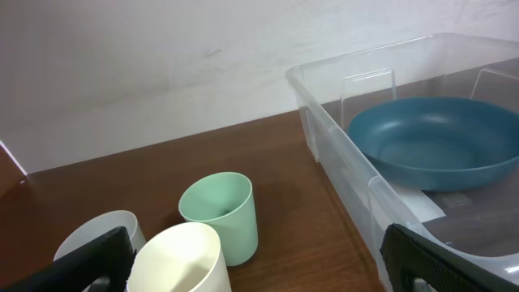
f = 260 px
Query: From the gripper, is the green cup at (x=216, y=199) toward the left or right edge of the image?
Result: left
Query: In image terms, is the needed movement of the outer cup at (x=179, y=264) to the left or to the right to align it with the gripper?
Result: right
Query: Looking at the frame, which way is the outer cup at (x=179, y=264) from the green cup at (x=216, y=199), up or down?
Result: down
